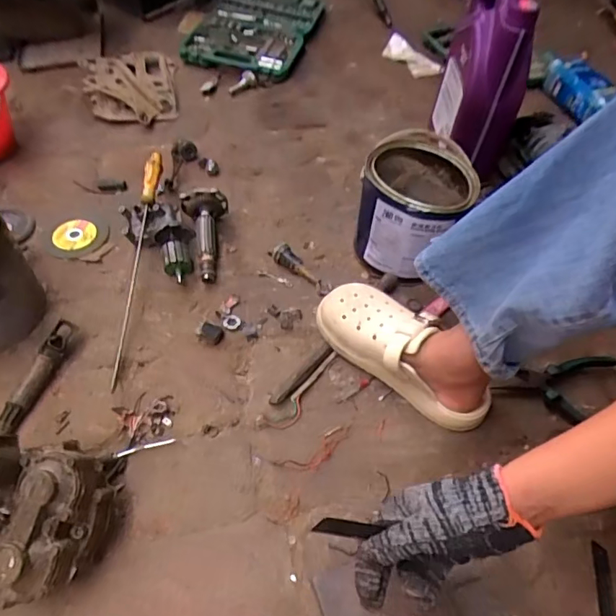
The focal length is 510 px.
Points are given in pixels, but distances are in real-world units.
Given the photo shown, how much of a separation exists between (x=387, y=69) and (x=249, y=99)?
1.112ft

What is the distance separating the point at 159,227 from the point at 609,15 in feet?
4.90

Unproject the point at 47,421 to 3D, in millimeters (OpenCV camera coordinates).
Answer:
(-317, 139, 617)

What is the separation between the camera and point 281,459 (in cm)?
62.1

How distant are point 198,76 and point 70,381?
66.1 cm

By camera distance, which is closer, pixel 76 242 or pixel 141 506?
pixel 141 506

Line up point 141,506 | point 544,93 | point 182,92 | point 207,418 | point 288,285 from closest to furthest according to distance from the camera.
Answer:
point 141,506 < point 207,418 < point 288,285 < point 182,92 < point 544,93

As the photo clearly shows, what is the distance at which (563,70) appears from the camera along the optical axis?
42.46 inches

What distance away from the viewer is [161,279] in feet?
2.42

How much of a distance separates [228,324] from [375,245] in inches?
9.52

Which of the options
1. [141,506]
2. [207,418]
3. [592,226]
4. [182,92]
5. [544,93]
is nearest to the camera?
[592,226]

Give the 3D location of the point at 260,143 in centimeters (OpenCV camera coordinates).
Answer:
(-8.6, -29.6, 91.2)

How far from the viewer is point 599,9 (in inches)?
56.19

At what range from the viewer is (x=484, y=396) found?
634 mm

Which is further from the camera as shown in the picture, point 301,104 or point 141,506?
point 301,104

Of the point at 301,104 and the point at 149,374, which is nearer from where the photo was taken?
the point at 149,374

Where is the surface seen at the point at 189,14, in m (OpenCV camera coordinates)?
(-0.252, -0.624, 1.074)

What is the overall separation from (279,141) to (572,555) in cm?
77.0

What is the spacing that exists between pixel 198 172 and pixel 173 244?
21.1cm

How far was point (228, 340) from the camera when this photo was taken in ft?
2.28

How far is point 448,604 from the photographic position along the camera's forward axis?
1.661ft

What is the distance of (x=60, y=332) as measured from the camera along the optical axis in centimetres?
65.2

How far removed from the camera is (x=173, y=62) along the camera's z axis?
102.4cm
